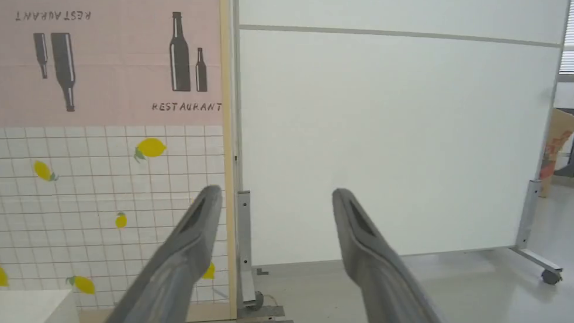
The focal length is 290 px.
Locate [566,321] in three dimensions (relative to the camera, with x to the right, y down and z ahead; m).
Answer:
(0.827, 0.474, 0.857)

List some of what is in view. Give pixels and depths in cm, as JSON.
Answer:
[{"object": "white partition", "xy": [389, 134], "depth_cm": 98.9}]

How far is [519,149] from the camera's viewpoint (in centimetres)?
107.9

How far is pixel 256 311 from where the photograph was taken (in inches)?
35.47

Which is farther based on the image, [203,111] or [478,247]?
[478,247]

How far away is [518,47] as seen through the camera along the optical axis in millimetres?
984

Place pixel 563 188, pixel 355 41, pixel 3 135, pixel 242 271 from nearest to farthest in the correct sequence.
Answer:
pixel 3 135
pixel 355 41
pixel 242 271
pixel 563 188

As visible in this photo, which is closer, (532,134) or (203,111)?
(203,111)

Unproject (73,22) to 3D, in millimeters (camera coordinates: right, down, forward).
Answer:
(-492, -322, 633)

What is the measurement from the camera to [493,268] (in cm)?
113.6

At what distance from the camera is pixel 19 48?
2.040 feet

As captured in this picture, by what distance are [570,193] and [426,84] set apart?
5.864ft

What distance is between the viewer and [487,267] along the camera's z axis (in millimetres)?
1144

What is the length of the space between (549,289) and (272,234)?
3.163 ft

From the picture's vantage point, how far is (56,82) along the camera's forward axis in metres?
0.652

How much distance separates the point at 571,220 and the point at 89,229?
2.169 m

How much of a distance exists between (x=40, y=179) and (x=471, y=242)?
4.735ft

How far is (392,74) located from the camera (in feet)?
3.080
